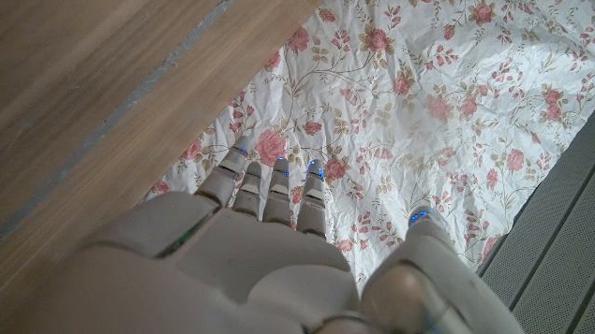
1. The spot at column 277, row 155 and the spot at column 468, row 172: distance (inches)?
20.9 inches
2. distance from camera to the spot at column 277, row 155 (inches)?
20.8 inches
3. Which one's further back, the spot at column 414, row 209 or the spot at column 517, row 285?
the spot at column 517, row 285
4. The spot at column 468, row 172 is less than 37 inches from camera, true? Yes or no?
yes
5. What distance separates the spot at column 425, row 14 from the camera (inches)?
21.7 inches
